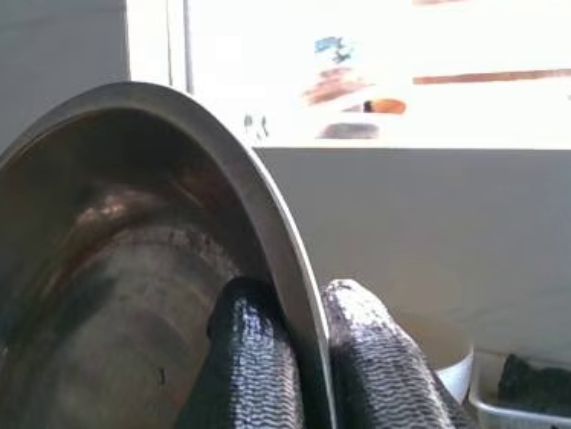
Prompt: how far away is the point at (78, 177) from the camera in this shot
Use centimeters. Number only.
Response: 16.8

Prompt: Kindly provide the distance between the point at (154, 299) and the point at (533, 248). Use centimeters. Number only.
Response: 36.5

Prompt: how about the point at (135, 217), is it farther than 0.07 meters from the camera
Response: yes

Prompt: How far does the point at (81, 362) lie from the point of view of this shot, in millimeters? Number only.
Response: 178

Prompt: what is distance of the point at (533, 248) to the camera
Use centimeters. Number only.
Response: 45.4

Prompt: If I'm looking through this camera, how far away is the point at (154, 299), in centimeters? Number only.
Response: 15.7

